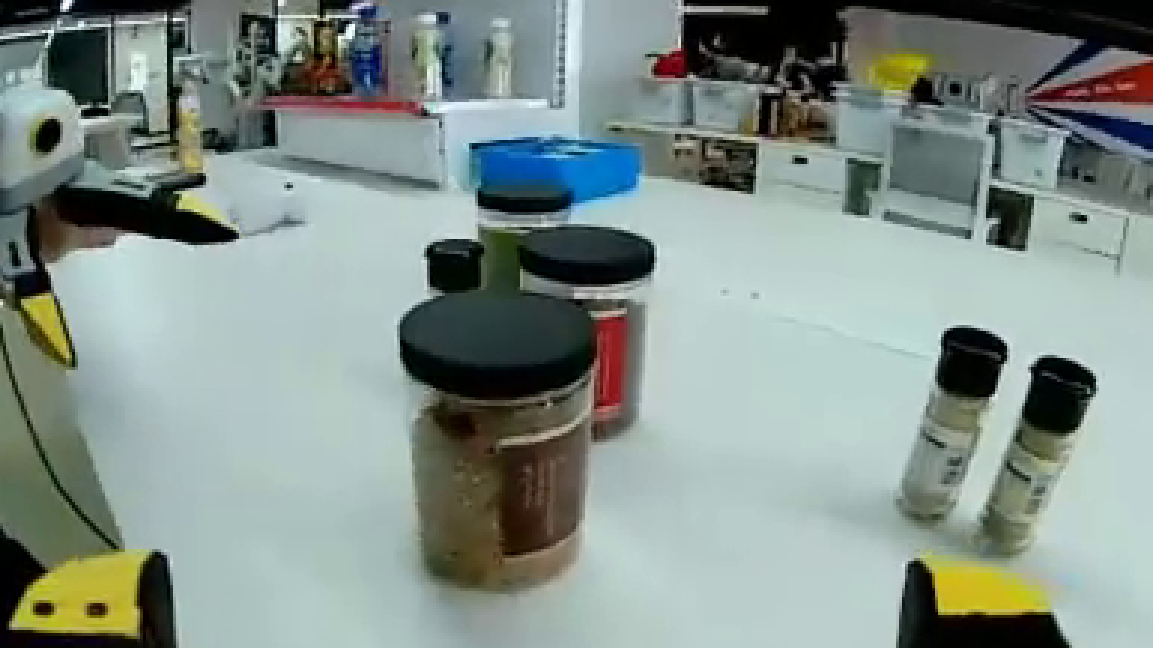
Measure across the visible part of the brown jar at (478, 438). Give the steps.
Real size: about 7.5 cm
Endpoints: (413, 438), (589, 438)
Size in the image = 589 - 413 = 176 px
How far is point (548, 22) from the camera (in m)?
1.327
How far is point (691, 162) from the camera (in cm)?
351.1
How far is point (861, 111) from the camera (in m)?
2.175
